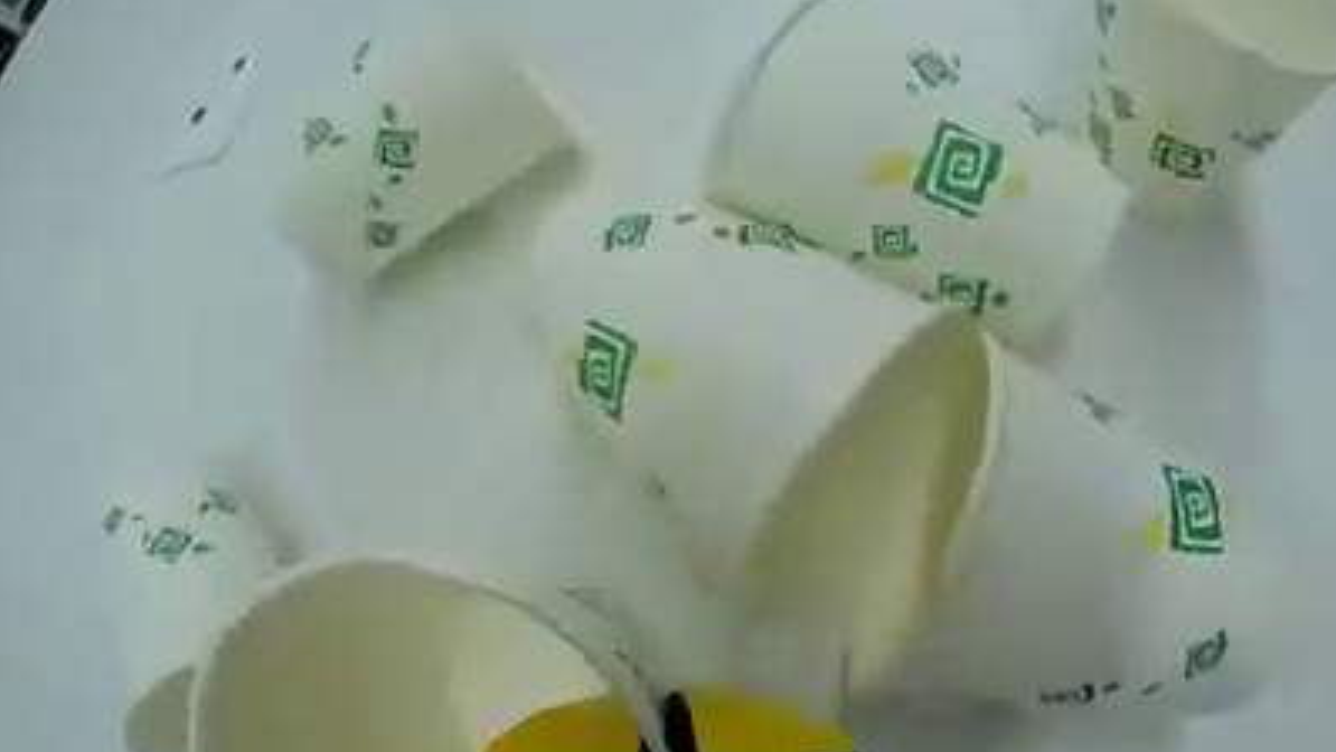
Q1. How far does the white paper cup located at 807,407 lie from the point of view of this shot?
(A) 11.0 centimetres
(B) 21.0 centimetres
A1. (A)

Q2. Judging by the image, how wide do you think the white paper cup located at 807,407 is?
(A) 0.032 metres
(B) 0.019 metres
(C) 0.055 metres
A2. (C)

